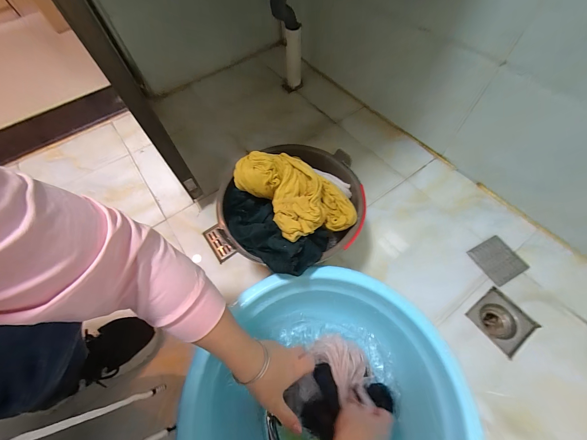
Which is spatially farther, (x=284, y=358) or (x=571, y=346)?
(x=571, y=346)

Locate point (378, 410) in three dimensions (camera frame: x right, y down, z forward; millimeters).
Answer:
(135, 304, 405)

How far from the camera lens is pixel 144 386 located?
0.478 meters

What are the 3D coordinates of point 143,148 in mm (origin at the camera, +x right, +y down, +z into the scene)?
(-473, -225, 798)

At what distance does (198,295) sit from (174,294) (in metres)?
0.028

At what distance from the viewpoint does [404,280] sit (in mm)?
583

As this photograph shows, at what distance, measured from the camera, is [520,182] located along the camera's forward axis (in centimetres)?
58.6

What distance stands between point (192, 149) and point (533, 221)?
0.996 metres

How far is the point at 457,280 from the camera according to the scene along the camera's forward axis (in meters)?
0.560

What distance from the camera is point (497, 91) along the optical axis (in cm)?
51.6

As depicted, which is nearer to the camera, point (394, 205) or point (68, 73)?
point (394, 205)

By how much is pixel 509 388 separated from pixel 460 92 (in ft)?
1.988

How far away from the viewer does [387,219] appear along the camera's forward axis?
649 millimetres

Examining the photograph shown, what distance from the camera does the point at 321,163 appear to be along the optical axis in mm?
538

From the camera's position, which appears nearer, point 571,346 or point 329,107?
point 571,346

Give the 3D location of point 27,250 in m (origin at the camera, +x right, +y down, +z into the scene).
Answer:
(-0.188, 0.022, 0.179)

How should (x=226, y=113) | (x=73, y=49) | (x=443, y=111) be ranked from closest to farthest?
(x=443, y=111) < (x=226, y=113) < (x=73, y=49)

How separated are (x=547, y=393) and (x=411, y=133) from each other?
629 millimetres

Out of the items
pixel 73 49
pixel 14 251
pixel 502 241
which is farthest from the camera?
pixel 73 49

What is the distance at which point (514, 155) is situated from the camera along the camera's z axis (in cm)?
57.4

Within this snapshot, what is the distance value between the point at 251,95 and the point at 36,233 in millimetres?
813

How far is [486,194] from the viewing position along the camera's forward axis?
0.628m

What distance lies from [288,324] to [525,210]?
0.606 metres
